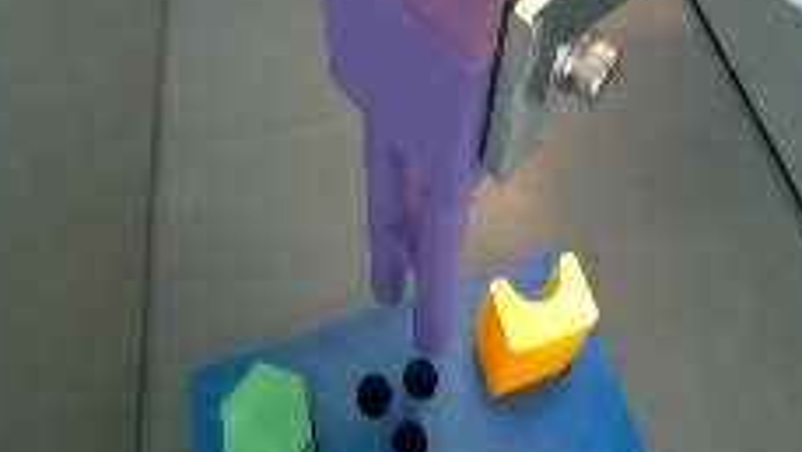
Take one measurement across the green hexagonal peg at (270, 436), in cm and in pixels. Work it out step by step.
Physical size: about 3.6 cm
Edge pixels: (227, 443), (310, 431)
Apparent size = sqrt((310 - 227)^2 + (443 - 431)^2) = 84 px
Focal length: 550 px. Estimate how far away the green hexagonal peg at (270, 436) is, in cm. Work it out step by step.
Depth = focal length * physical size / apparent size = 550 * 3.6 / 84 = 23.6 cm
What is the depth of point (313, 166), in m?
0.424
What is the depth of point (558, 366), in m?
0.298
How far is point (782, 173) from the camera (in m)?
0.444
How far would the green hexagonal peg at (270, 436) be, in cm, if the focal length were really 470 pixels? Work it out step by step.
Depth = focal length * physical size / apparent size = 470 * 3.6 / 84 = 20.1 cm
